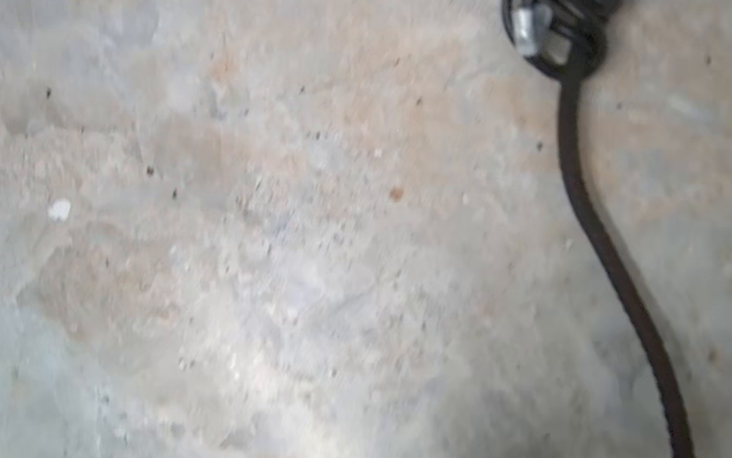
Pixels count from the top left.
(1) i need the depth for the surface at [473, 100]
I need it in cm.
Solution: It's roughly 14.1 centimetres from the lens.
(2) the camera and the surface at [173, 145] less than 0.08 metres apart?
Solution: Nope.
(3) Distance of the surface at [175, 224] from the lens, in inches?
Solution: I'd say 6.3 inches.
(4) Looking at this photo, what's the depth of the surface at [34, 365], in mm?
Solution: It's 170 millimetres away.
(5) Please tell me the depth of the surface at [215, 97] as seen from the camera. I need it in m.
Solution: Estimated at 0.161 metres.
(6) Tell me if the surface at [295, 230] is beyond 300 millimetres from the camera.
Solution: Nope.
